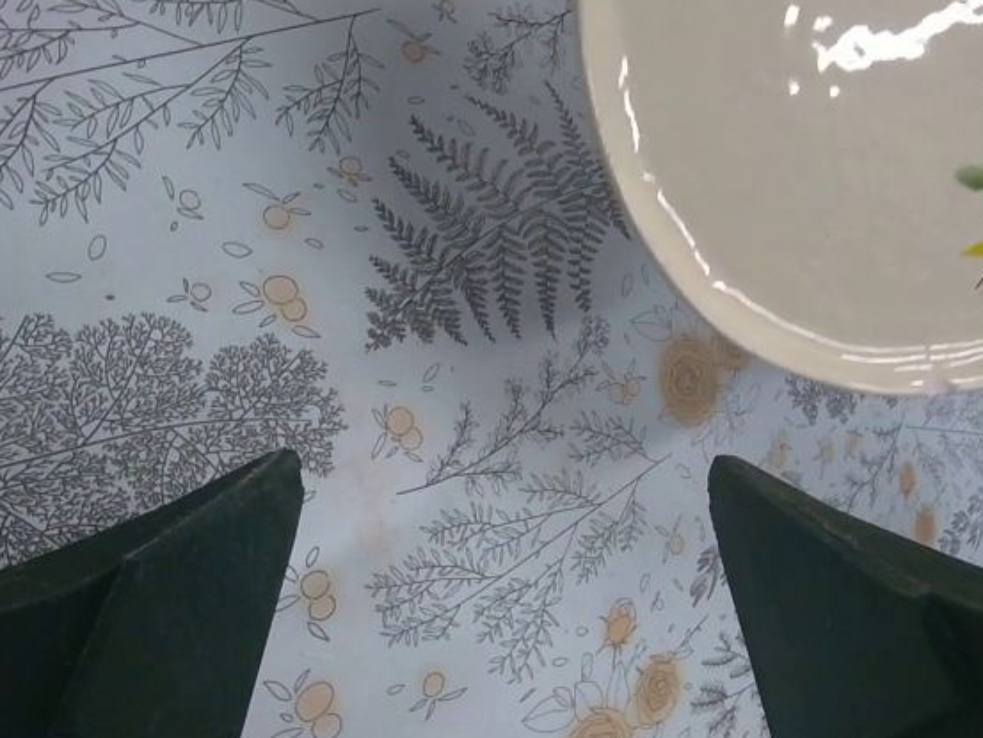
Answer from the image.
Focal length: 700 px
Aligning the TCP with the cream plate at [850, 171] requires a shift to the right.
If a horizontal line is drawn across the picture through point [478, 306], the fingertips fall below it.
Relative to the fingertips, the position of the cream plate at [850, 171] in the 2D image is higher.
